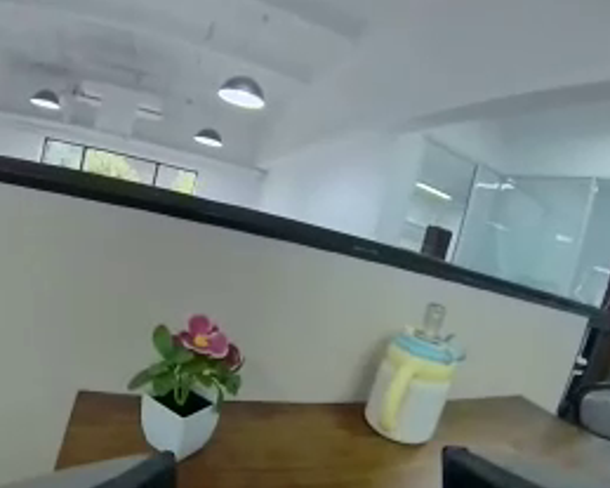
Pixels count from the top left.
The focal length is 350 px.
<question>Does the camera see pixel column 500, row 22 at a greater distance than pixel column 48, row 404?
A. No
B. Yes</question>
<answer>B. Yes</answer>
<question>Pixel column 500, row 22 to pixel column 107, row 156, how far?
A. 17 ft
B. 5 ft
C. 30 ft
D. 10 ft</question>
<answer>A. 17 ft</answer>
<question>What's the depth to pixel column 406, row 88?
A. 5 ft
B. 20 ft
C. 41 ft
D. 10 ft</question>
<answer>D. 10 ft</answer>
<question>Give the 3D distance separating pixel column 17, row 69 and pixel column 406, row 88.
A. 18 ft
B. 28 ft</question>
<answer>A. 18 ft</answer>
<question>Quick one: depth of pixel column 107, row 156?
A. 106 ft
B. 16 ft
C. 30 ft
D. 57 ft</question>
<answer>B. 16 ft</answer>
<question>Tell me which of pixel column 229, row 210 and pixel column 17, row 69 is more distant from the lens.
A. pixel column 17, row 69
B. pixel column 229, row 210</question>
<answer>A. pixel column 17, row 69</answer>
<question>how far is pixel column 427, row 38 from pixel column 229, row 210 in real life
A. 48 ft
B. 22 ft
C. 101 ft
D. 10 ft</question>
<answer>D. 10 ft</answer>
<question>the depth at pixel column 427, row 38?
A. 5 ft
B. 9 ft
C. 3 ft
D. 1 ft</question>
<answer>B. 9 ft</answer>
